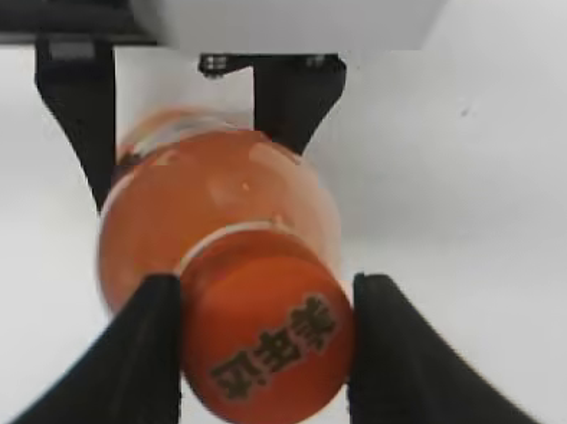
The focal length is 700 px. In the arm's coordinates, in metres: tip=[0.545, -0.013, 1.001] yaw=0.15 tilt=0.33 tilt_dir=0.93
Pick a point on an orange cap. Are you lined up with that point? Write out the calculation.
Orange cap: at (266, 345)
Spot straight below the gripper: (268, 332)
Gap right in the picture: about -0.003 m
Gap up in the picture: about 0.002 m
Picture right, in the arm's axes = (cos(yaw), sin(yaw)) = (cos(0.15), sin(0.15)) = (0.989, 0.149)
Picture up, in the arm's axes = (-sin(yaw), cos(yaw)) = (-0.149, 0.989)
Move = gap right * picture right + gap up * picture up = -0.003 * (0.989, 0.149) + 0.002 * (-0.149, 0.989) = (-0.003, 0.002) m
Target = tip + move = (0.545, -0.013) + (-0.003, 0.002) = (0.542, -0.011) m
Distance to move = sqrt((-0.003)^2 + 0.002^2) = 0.004 m
Lined up (within 0.02 m)? 0.004 < 0.02, so yes
